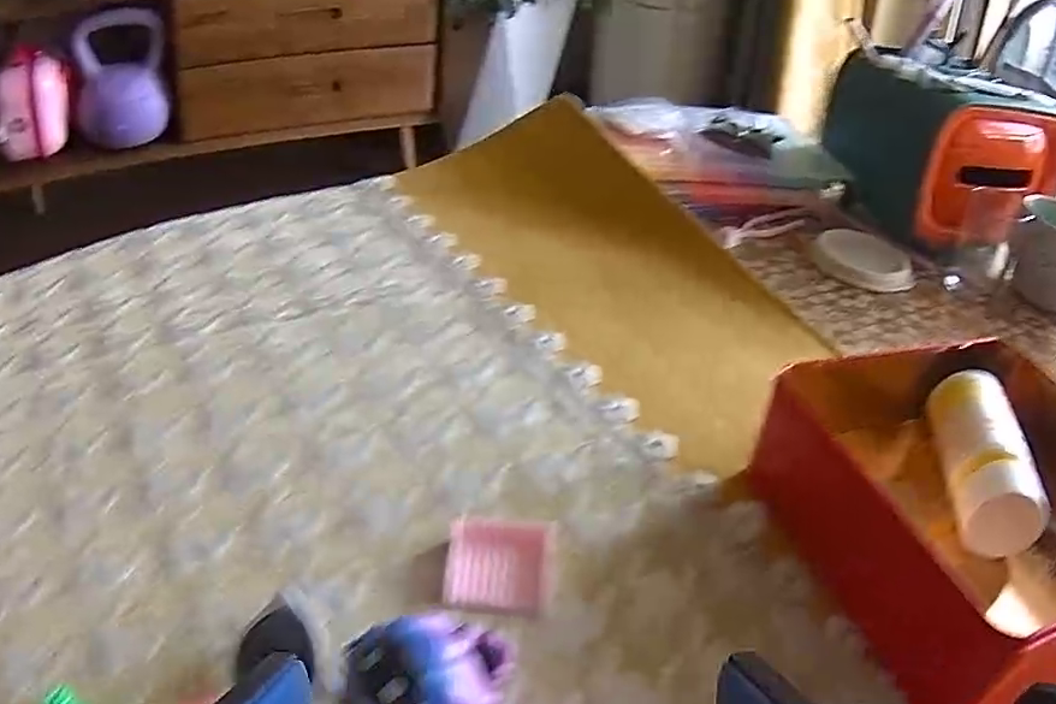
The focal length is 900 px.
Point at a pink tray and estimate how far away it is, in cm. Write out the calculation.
Location: (502, 565)
Edges: (444, 562), (555, 572)
Size in the image = sqrt((555 - 444)**2 + (572 - 562)**2) = 111 px
Physical size ~ 4.7 cm
Distance from the camera = focal length * physical size / size in the image = 900 * 4.7 / 111 = 38.1 cm
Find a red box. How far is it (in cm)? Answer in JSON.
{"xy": [874, 580], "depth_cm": 35.8}
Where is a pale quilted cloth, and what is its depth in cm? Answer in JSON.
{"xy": [45, 424], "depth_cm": 43.5}
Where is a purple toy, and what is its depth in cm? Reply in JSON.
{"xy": [435, 676], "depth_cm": 29.0}
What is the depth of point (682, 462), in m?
0.45
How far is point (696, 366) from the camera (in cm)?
52.2
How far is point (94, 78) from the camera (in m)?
1.41
